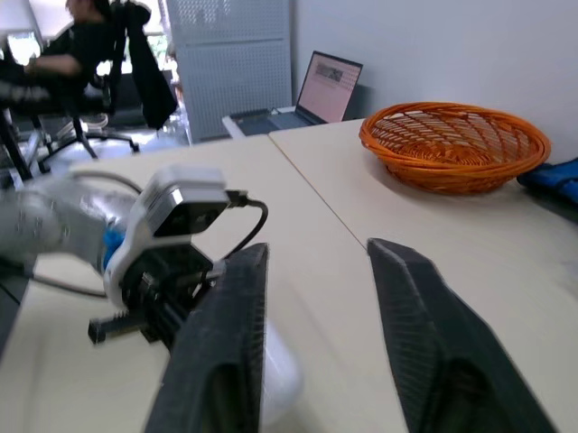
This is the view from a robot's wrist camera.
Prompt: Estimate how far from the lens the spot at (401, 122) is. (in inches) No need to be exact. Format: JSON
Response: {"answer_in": 27}

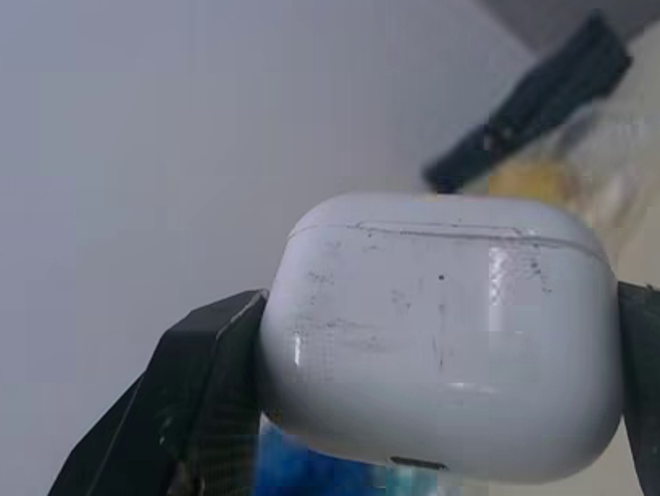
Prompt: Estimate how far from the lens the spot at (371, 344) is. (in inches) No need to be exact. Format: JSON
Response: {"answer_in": 3}

